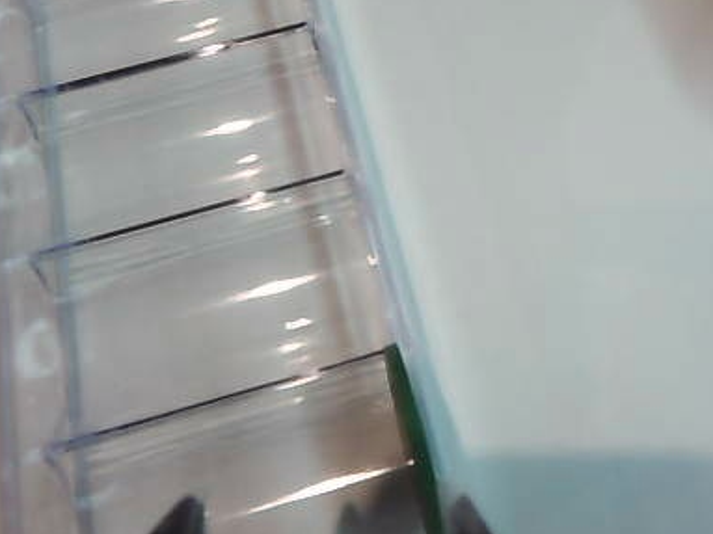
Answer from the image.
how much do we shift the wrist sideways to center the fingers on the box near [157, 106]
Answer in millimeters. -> left 55
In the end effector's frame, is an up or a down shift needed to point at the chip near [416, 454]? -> down
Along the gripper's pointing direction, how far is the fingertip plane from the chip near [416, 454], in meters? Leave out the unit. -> 0.042
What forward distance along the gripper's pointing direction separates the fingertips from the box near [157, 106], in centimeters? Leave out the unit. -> 12.3
